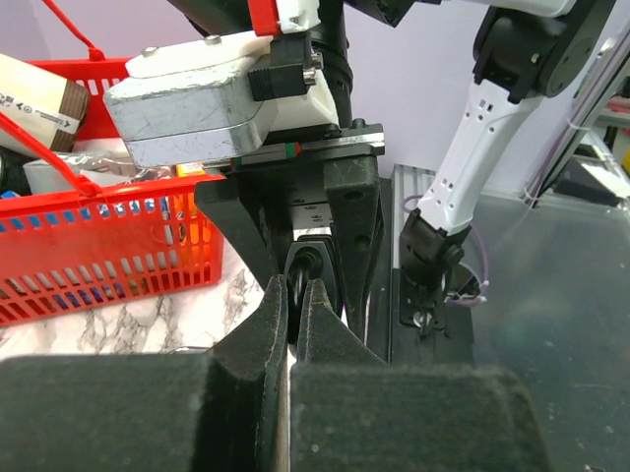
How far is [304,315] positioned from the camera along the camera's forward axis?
0.105m

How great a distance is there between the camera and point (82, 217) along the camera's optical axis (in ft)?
1.326

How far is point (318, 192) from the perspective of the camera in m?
0.183

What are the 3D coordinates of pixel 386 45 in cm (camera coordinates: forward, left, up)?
(67.7, -12.2, 34.5)

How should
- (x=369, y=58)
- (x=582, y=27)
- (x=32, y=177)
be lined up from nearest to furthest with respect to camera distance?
(x=582, y=27) → (x=32, y=177) → (x=369, y=58)

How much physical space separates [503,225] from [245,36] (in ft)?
2.516

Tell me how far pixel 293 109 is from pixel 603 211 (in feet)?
3.071

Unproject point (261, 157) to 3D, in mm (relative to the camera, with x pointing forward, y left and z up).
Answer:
(160, 23, 34)

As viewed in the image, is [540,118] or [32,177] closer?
[32,177]

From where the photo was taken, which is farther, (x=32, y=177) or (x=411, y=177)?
(x=411, y=177)

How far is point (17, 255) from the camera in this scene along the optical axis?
41.4 cm

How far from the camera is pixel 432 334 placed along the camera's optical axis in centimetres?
57.8

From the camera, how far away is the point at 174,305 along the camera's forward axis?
1.860ft

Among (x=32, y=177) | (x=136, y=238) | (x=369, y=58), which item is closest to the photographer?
(x=136, y=238)

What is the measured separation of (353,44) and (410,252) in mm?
387

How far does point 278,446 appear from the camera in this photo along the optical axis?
7.0cm

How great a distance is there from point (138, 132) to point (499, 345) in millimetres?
603

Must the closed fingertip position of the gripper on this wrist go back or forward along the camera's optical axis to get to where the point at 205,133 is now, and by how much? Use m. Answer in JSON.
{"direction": "back", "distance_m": 0.043}

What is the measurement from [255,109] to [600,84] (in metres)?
0.751

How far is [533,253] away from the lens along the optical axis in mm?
724

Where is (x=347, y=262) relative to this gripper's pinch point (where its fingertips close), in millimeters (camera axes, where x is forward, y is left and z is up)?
(38, -21, 8)

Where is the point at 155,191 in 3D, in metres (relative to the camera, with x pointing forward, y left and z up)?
(0.396, 0.168, 0.051)

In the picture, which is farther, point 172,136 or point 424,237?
point 424,237

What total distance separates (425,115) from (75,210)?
632 mm

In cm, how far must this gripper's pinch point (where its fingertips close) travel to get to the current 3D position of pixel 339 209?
3.7

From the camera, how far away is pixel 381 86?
2.403 ft

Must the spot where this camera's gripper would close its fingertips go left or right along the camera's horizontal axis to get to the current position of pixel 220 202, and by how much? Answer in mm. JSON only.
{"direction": "left", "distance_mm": 34}
